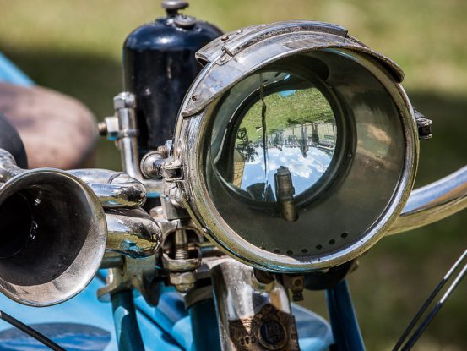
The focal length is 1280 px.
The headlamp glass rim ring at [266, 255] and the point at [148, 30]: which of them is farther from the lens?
point at [148, 30]

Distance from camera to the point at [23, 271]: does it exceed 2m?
No.

